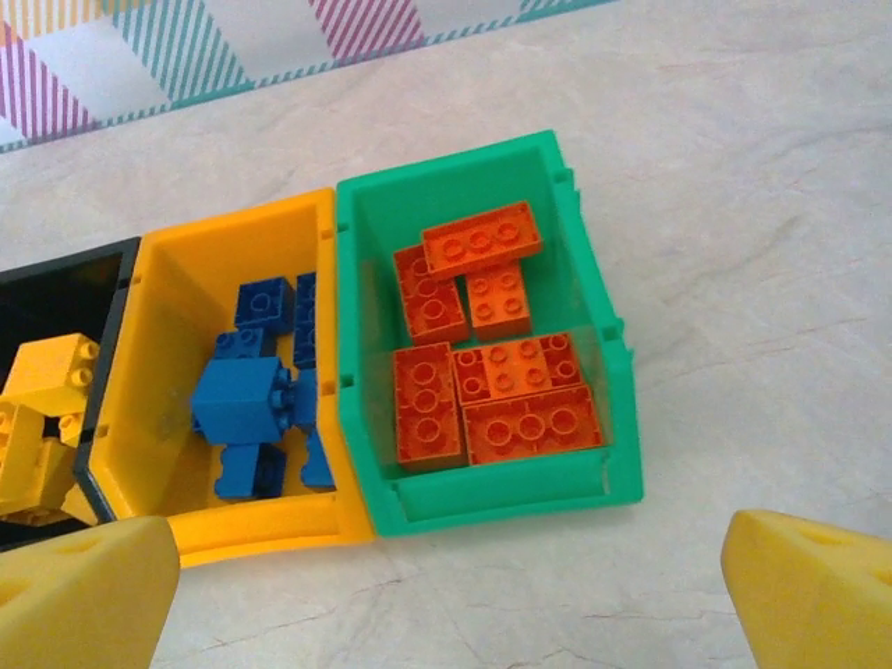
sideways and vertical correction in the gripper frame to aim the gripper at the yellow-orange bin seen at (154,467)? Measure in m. Aligning the claw with the yellow-orange bin seen at (154,467) in the gripper's own frame takes 0.146 m to the left and 0.108 m down.
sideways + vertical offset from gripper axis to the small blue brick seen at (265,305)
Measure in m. To center the small blue brick seen at (265,305) on the tool axis, the gripper moves 0.112 m to the left and 0.063 m down.
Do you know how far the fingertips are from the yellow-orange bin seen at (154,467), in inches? The yellow-orange bin seen at (154,467) is 9.3 in away.
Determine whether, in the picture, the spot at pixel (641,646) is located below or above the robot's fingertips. The spot at pixel (641,646) appears below the robot's fingertips in the picture.
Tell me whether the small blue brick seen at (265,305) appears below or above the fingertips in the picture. In the picture, the small blue brick seen at (265,305) is above the fingertips.
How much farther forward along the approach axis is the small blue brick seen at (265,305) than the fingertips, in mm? Looks like 250 mm.
